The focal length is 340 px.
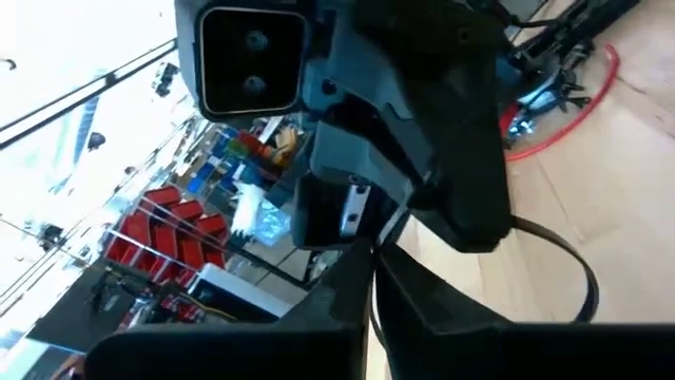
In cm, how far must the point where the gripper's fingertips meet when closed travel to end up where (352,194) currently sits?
6.7

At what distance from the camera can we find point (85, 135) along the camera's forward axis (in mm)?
3675

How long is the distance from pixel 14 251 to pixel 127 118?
1.769 metres

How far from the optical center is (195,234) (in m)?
3.961

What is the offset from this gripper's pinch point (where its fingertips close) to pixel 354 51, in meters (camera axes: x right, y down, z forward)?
(-0.005, -0.065, 0.000)

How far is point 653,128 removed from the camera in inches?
10.96

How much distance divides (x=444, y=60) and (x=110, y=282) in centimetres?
292.1

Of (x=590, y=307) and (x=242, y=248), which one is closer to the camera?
(x=590, y=307)

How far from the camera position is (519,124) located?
395 millimetres

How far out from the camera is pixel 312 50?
0.137 metres

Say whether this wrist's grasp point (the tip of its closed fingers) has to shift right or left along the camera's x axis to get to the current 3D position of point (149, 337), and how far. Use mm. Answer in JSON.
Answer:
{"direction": "left", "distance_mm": 29}

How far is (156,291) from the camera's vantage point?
2497 mm

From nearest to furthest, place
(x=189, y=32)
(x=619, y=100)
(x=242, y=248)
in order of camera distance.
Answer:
1. (x=189, y=32)
2. (x=619, y=100)
3. (x=242, y=248)

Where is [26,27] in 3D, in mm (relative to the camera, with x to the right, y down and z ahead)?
(-2601, -1370, 2813)

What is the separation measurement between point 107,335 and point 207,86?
2.846 m

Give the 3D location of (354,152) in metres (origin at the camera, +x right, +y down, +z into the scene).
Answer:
(0.005, -0.015, 0.126)

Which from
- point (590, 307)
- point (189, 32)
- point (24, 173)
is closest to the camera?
point (189, 32)

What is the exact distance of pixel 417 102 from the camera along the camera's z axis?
10.3 centimetres

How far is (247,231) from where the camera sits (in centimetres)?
197.5

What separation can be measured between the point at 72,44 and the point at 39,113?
0.832 metres

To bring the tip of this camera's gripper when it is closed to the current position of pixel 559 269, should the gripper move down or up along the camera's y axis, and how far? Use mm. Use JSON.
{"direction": "down", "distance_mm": 43}

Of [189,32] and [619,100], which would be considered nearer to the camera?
[189,32]

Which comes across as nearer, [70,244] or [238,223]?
[238,223]

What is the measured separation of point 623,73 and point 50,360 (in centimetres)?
344.1

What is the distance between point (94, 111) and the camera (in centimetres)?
363.6

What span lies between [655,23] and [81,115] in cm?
444.2

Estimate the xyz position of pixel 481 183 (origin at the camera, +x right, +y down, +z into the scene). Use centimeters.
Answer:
(3.7, -0.3, 8.9)
